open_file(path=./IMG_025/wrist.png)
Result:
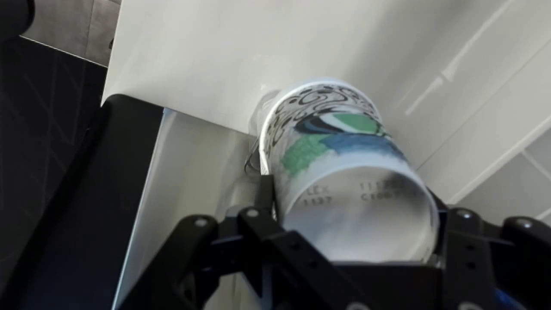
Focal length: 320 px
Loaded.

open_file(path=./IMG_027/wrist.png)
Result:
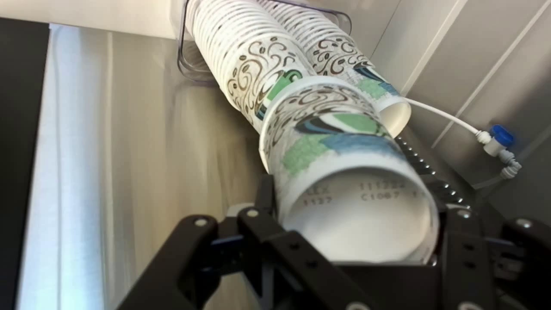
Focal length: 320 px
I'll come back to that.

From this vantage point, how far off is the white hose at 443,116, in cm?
50.8
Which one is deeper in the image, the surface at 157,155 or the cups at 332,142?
surface at 157,155
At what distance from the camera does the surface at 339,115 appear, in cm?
14.6
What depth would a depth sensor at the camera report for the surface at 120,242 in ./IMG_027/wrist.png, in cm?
21.0
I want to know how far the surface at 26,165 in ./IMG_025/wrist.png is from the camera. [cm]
127.3
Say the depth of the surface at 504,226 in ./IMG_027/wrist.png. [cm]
11.5
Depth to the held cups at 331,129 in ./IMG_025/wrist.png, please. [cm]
13.6
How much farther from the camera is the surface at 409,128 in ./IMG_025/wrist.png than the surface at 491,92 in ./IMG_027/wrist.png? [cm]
13.0
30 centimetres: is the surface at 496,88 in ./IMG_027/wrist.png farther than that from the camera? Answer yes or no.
Yes
